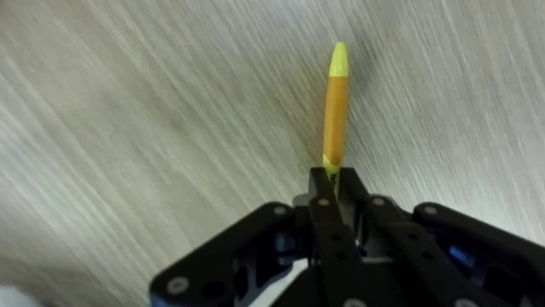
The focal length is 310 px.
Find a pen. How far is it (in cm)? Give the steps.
Pixel: (336, 115)
Endpoints: (324, 118), (346, 120)
Span in pixels = sqrt((346 - 324)^2 + (120 - 118)^2) = 22 px
Actual span: about 1.2 cm
Depth = focal length * actual span / span in pixels = 310 * 1.2 / 22 = 16.9 cm
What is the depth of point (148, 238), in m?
0.19
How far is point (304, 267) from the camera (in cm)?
20.0
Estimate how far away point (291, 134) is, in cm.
17.1
